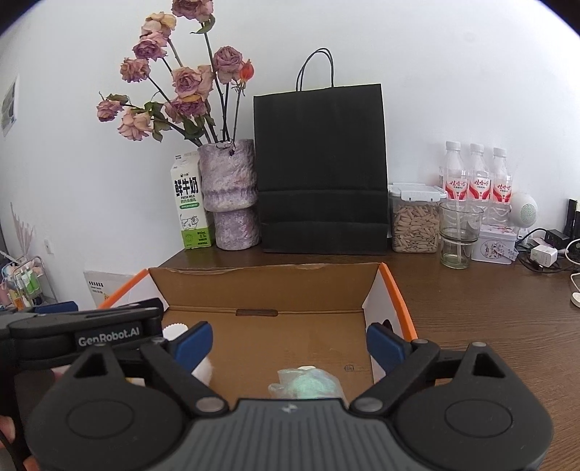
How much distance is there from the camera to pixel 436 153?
50.4 centimetres

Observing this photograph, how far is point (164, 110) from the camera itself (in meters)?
0.52

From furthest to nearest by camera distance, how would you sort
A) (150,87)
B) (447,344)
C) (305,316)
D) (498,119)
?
(150,87) → (498,119) → (305,316) → (447,344)

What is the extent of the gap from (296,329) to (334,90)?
1.379 feet

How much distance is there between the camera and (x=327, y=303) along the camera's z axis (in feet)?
1.14

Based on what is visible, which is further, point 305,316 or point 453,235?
point 453,235

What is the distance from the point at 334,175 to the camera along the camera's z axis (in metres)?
0.48

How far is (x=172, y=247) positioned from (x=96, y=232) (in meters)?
0.42

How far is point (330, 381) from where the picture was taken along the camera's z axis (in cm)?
18.3

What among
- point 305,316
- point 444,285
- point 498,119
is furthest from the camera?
point 498,119

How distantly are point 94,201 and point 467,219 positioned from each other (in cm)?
116.3

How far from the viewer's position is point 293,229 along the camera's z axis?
0.54 metres

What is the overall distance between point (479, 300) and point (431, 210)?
0.20 metres

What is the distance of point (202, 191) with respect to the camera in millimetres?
595

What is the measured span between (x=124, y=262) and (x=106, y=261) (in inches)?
5.09

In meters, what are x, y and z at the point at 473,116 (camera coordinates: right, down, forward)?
(0.413, -0.329, 0.439)

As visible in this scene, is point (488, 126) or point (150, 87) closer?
point (488, 126)

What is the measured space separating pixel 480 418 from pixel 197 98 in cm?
52.5

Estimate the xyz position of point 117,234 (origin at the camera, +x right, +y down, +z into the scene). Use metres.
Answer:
(-0.642, -0.099, 0.847)

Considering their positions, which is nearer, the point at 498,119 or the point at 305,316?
the point at 305,316

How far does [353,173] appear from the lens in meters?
0.47

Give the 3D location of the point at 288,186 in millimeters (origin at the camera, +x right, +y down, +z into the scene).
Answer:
(-5, -147, 517)

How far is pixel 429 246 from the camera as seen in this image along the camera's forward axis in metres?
0.49
